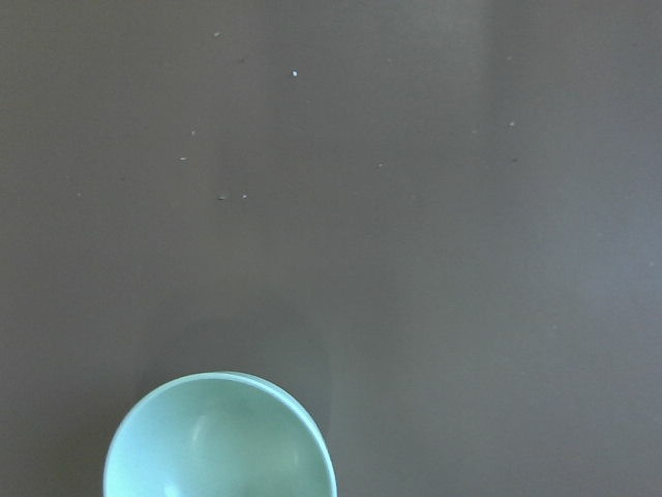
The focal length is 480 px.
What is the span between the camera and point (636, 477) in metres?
0.300

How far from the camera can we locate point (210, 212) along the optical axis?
326mm

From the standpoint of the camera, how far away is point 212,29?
32.5 centimetres

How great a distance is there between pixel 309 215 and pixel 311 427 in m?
0.132

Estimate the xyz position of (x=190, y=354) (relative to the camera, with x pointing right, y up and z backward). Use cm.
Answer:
(-9.7, -7.4, -32.7)

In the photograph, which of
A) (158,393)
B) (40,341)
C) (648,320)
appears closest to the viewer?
(158,393)

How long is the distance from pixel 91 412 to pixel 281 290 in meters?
0.160

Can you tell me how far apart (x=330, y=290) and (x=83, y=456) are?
21.0cm

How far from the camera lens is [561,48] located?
0.304 m

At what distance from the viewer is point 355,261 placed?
316mm

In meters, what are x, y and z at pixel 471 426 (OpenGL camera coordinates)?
(0.090, -0.116, -0.309)

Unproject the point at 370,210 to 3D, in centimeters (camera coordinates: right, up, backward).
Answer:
(2.5, 2.4, -31.5)

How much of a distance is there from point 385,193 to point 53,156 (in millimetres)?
234

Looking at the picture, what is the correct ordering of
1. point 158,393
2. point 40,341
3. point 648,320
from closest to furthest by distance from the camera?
point 158,393, point 648,320, point 40,341

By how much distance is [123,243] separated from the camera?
0.331 meters

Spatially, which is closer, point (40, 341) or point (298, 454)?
point (298, 454)

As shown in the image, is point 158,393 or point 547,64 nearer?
point 158,393

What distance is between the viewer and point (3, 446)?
340 millimetres

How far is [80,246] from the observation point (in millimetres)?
334

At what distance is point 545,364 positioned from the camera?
12.01 inches

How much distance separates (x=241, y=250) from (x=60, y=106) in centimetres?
16.5

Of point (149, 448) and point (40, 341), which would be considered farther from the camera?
point (40, 341)

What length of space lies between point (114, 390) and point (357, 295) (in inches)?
7.17
